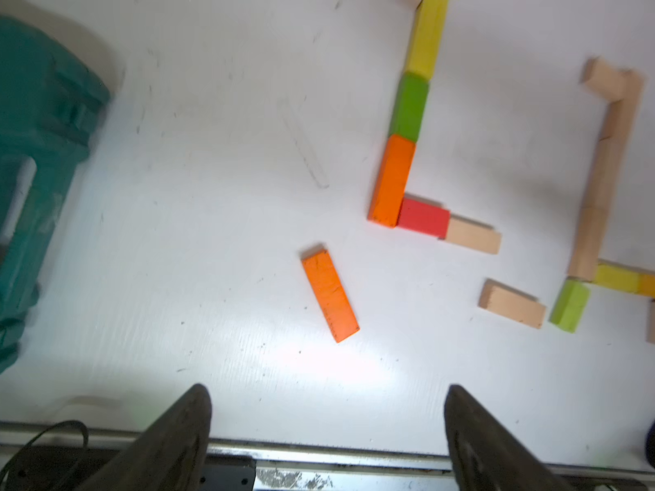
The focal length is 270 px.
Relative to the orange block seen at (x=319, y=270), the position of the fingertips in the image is lower.
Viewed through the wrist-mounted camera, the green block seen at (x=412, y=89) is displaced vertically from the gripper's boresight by 95 mm up.
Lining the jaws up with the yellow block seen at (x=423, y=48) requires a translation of 102 mm to the right and 131 mm up.
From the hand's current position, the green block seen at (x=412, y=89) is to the right.
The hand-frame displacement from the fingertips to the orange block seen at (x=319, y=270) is 8 mm to the left, 59 mm down and 174 mm forward.
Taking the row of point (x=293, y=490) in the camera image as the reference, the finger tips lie above it.
